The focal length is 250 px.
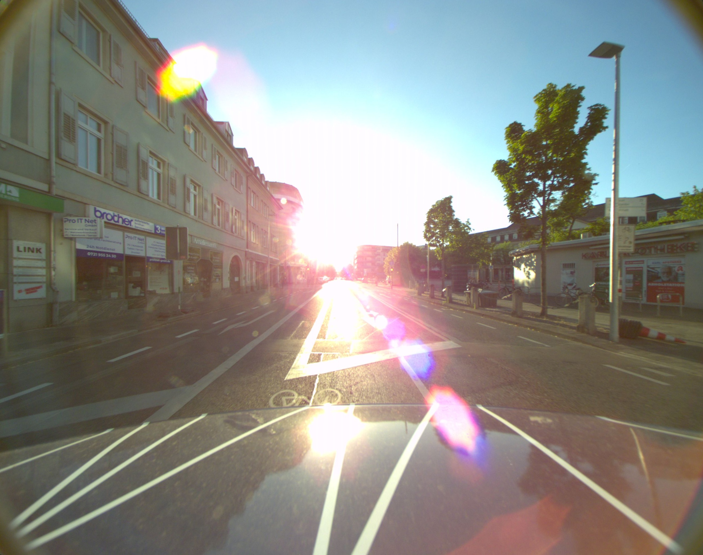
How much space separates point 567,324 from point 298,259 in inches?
1854

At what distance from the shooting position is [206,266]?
55.7 ft

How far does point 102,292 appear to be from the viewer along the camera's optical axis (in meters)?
11.6

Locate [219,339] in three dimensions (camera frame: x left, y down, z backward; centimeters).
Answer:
(388, 171, -716)

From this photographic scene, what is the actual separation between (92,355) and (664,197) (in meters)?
119

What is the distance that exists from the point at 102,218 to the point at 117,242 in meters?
1.07

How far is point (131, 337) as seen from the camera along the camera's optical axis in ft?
22.5

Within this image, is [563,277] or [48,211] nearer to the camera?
[48,211]

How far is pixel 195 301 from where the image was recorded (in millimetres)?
14300

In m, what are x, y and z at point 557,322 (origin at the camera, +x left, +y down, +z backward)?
(-7.01, 1.43, -8.45)

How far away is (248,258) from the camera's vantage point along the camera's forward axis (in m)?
22.0

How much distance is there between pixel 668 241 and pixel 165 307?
2500 centimetres

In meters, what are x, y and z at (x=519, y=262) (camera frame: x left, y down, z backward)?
(-15.71, -1.66, -23.27)

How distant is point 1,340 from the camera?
14.8 ft

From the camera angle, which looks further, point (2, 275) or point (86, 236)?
point (86, 236)

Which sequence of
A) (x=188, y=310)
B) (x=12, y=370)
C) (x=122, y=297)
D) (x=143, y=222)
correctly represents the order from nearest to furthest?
(x=12, y=370)
(x=122, y=297)
(x=143, y=222)
(x=188, y=310)

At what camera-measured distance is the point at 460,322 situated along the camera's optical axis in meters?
9.16

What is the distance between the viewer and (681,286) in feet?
39.3

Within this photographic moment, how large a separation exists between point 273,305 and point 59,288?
9184mm

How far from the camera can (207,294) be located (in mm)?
15889

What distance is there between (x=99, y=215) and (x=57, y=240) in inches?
60.0

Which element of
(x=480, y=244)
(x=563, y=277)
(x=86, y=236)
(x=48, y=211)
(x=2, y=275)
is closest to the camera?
(x=2, y=275)
